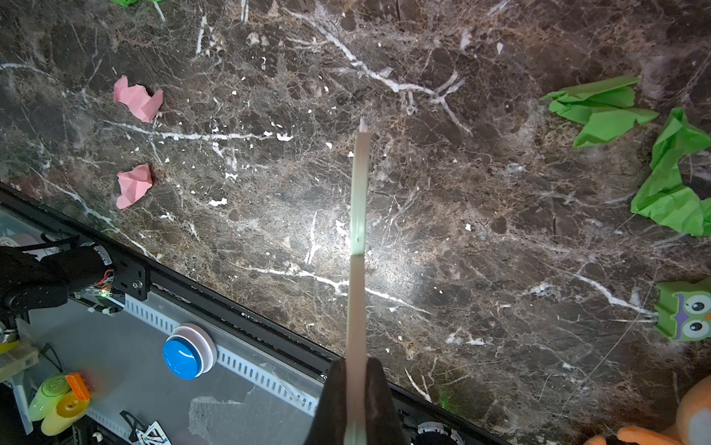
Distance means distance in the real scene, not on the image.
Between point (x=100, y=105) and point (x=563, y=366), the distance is 68.4cm.
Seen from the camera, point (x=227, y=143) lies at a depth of 32.2cm.
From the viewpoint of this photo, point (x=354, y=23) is 24.9cm away.
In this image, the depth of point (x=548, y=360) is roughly 28.3cm.
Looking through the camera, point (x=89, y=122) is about 37.5cm away.
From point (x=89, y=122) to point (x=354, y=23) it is 41.9cm.
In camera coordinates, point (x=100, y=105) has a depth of 36.1cm.
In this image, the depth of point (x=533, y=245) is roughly 25.8cm.
